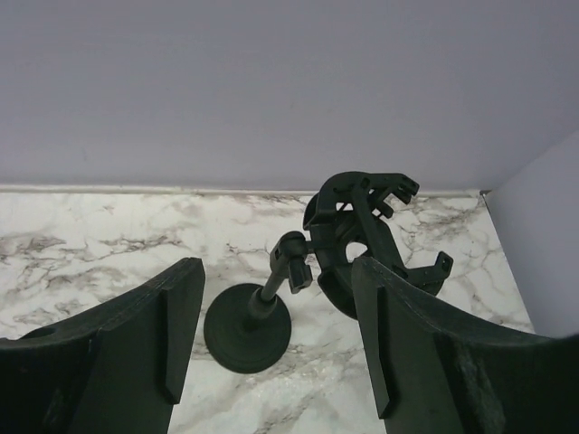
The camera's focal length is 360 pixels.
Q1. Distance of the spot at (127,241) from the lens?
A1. Close to 18.3 in.

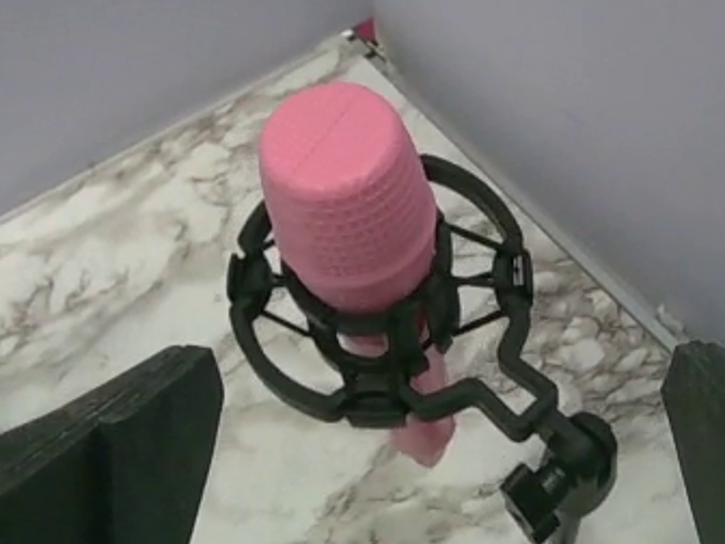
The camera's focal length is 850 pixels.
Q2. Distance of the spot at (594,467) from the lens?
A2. Close to 8.7 in.

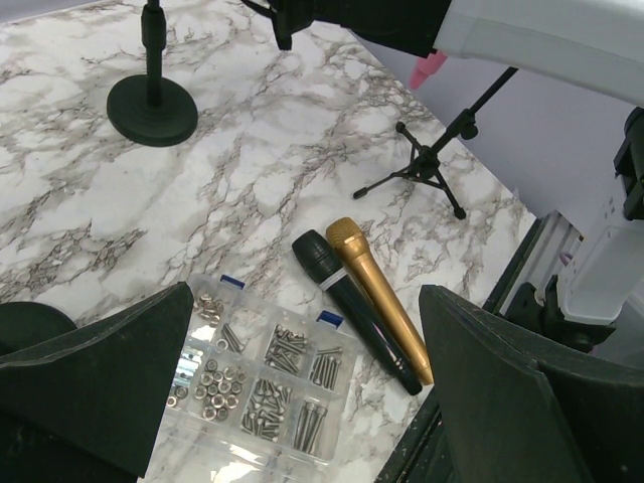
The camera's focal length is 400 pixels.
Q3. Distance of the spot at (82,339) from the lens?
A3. Close to 3.6 in.

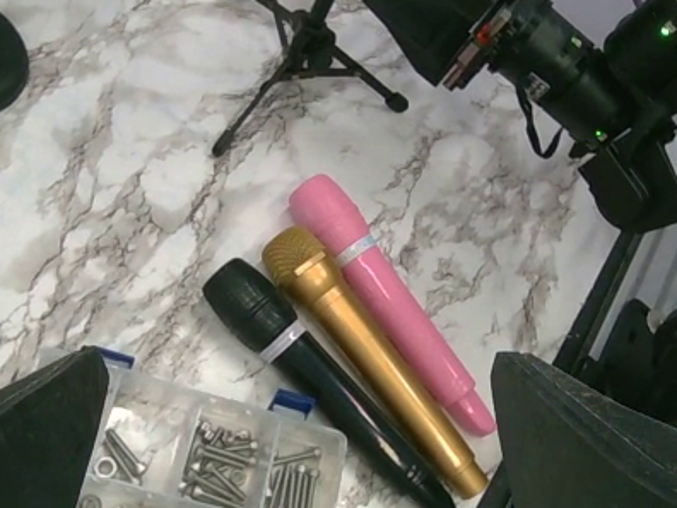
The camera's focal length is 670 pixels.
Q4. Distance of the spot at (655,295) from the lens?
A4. Close to 26.0 in.

